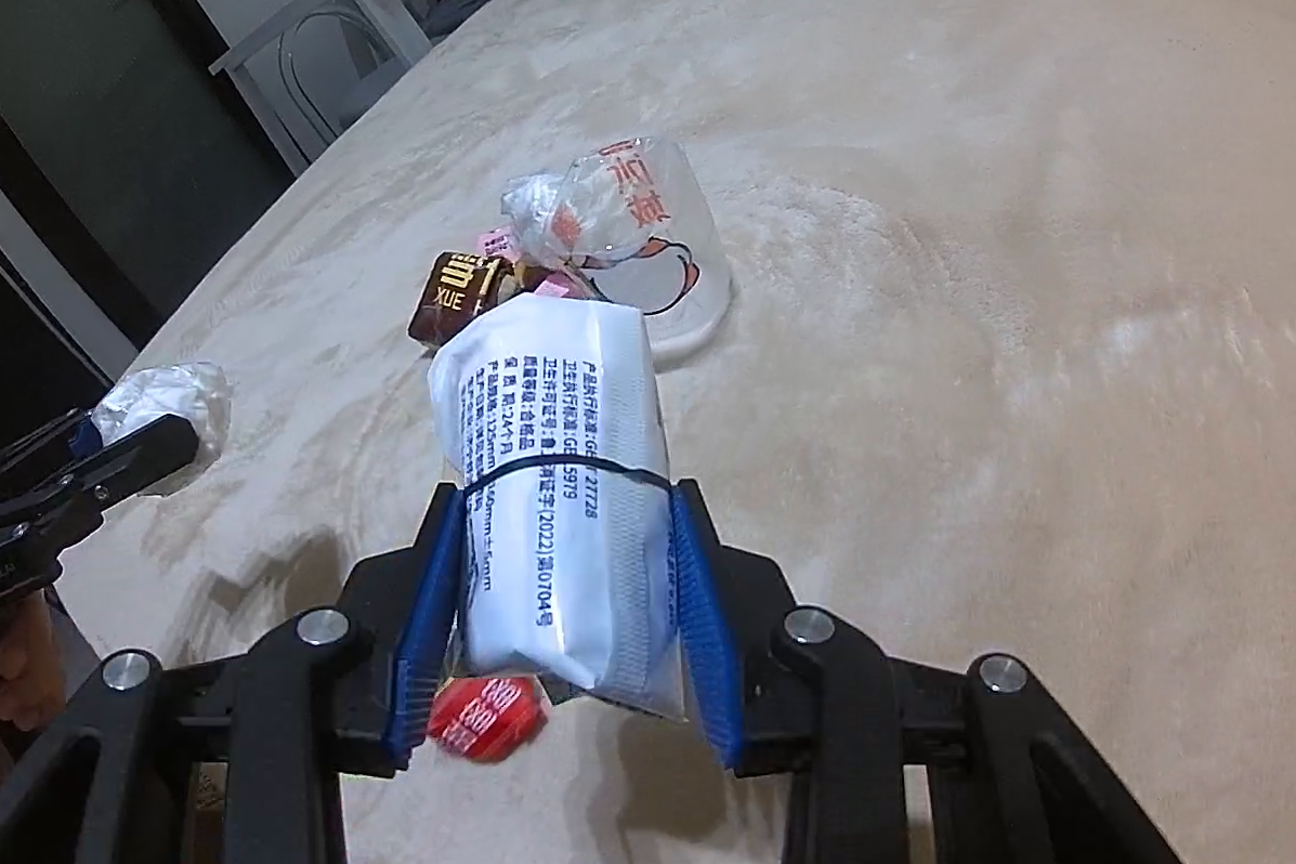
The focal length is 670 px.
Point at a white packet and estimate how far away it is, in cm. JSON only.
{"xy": [571, 567], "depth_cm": 9.6}
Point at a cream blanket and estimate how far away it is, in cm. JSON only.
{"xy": [1058, 132], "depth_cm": 24.9}
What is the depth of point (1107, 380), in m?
0.168
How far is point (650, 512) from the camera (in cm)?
10.6
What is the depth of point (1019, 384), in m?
0.187
